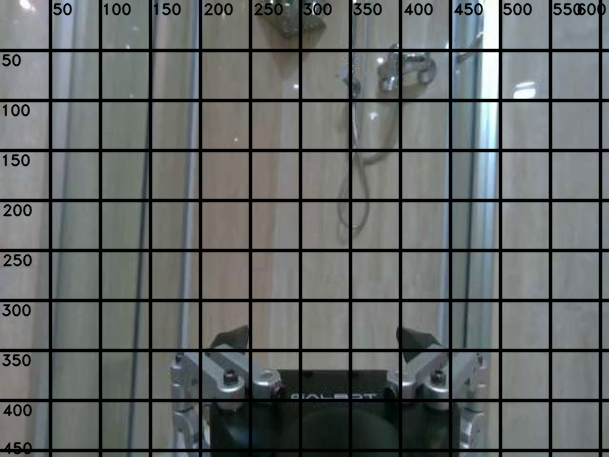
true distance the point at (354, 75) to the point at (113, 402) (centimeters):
118.5
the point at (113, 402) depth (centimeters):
85.2
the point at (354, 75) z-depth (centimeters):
126.9
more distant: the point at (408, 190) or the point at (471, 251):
point at (408, 190)
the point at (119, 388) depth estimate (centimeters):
86.5
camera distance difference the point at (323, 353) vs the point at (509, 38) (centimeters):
27.5
